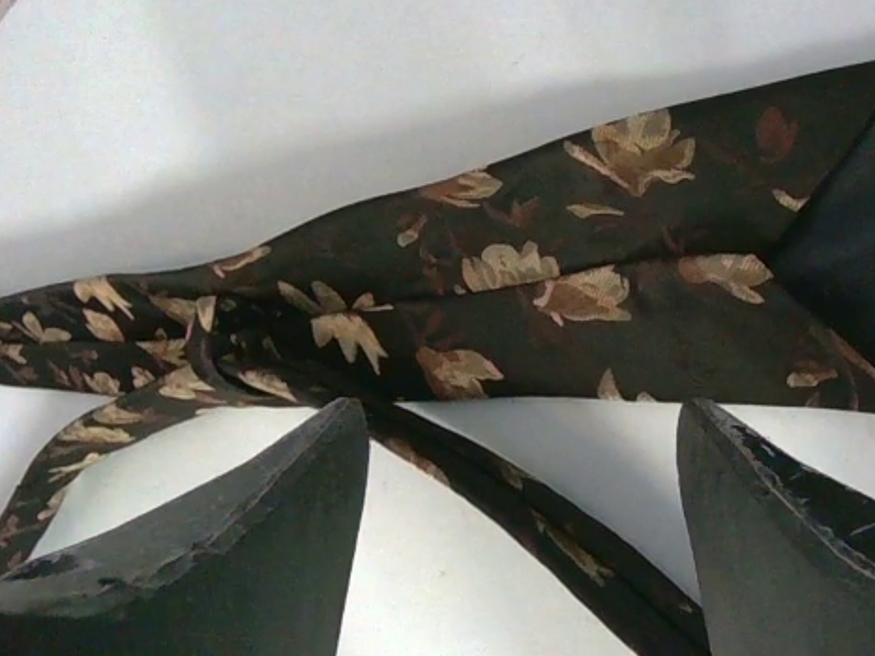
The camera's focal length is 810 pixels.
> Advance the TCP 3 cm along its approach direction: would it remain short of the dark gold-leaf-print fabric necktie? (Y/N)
Y
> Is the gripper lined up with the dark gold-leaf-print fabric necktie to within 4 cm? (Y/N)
N
